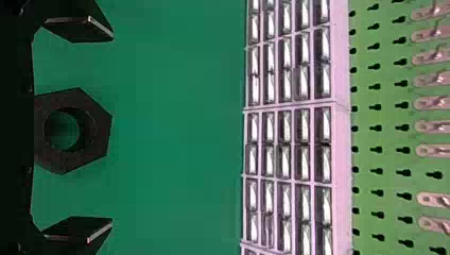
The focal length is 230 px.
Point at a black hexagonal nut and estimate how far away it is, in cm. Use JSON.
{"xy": [70, 101], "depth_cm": 24.8}
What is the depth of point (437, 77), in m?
0.47
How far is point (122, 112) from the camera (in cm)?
36.3
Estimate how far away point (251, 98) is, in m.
0.58
